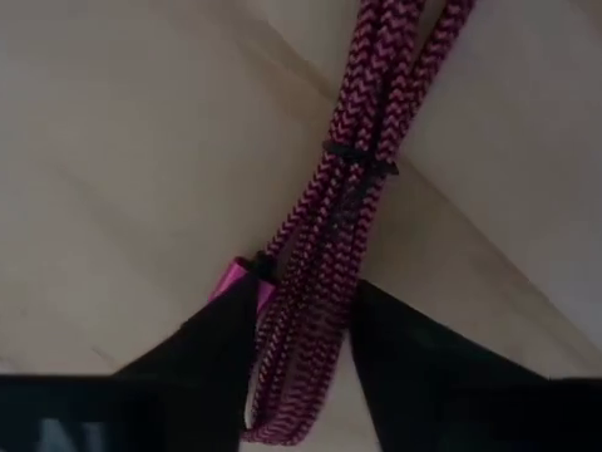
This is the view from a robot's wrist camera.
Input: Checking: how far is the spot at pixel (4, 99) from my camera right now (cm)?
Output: 10 centimetres
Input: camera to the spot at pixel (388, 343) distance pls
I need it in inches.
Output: 3 inches
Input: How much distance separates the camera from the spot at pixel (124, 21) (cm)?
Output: 10 centimetres
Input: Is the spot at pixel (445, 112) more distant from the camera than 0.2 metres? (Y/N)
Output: N
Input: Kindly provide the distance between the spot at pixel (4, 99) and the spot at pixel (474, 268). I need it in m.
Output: 0.14 metres
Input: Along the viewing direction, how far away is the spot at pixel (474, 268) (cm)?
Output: 11 centimetres
